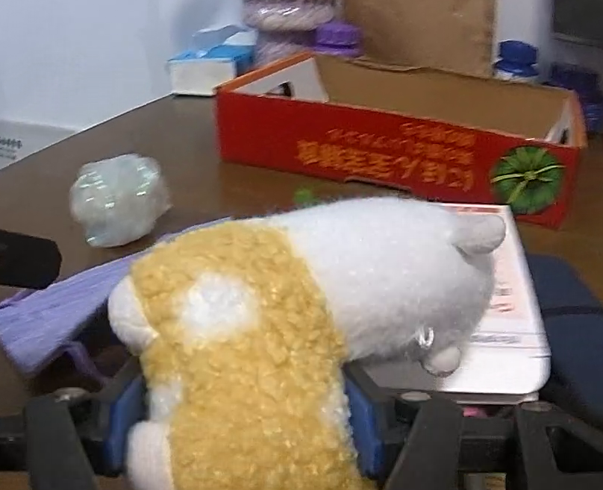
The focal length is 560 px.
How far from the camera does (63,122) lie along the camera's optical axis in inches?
44.40

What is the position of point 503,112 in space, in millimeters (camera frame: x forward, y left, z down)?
(602, -236, -151)

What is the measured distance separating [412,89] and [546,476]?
61.8 cm

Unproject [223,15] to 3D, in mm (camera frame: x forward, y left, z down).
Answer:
(854, 123, -379)

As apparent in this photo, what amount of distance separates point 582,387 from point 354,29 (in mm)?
562

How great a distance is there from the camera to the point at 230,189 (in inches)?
18.45

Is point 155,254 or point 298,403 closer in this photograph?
point 298,403

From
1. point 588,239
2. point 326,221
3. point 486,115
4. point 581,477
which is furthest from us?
point 486,115

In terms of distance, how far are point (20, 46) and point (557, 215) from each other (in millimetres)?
1155

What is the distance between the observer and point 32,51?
1.076 metres

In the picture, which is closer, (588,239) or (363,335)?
(363,335)

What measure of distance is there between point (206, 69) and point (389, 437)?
0.703 metres

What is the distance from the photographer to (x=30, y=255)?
171mm

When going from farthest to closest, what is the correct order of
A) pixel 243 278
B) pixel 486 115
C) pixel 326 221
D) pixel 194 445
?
pixel 486 115
pixel 326 221
pixel 243 278
pixel 194 445

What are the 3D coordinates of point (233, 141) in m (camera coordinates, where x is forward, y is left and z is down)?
(0.513, 0.063, -0.097)

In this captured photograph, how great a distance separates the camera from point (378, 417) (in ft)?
0.338

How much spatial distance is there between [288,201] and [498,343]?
260 millimetres

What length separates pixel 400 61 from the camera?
0.691 meters

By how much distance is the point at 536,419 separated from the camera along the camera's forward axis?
0.086 metres

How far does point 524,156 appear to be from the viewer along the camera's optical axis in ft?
1.320

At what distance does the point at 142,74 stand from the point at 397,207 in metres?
0.938

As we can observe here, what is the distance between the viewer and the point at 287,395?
0.111m

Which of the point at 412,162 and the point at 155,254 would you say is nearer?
the point at 155,254
